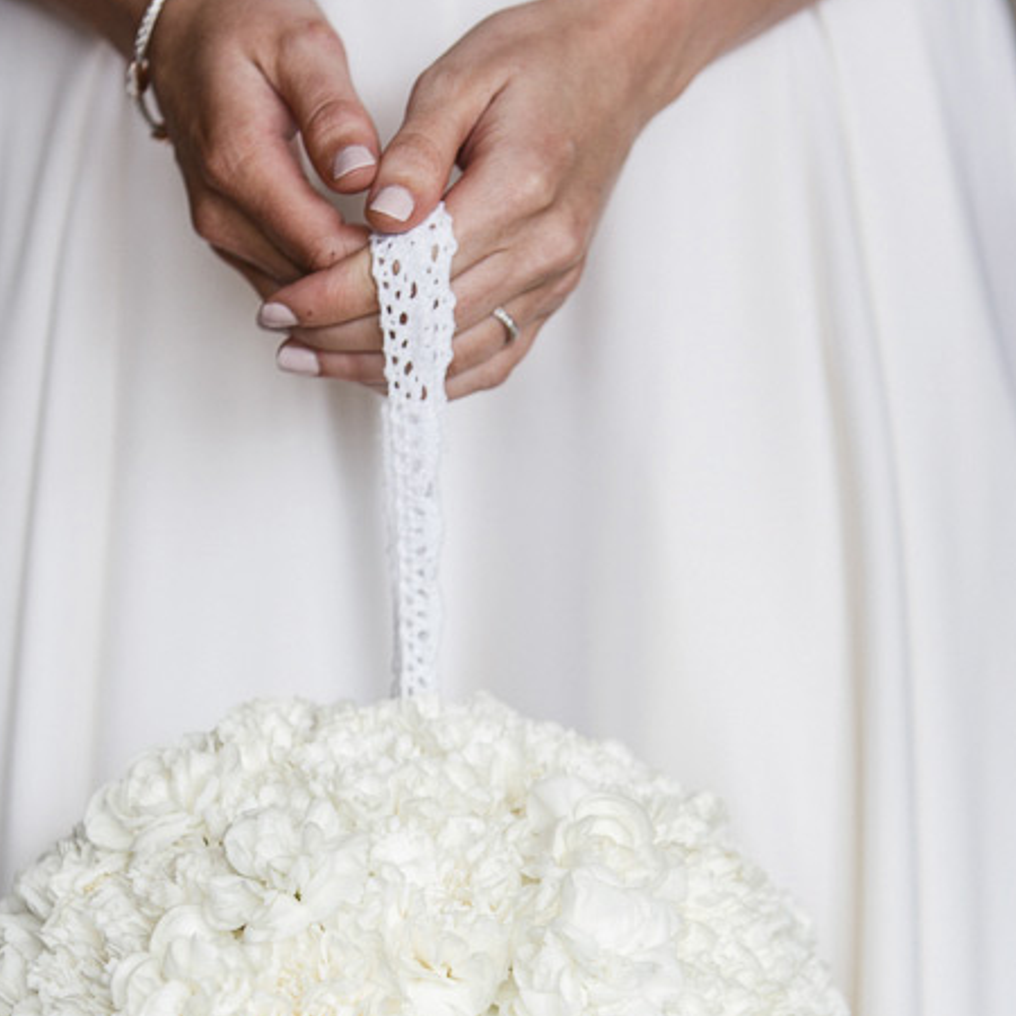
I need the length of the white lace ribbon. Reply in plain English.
At full length, the white lace ribbon measures close to 14.1 cm.
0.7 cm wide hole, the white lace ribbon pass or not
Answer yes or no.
No.
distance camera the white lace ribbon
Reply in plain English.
Looking through the camera, the white lace ribbon is about 82.8 cm away.
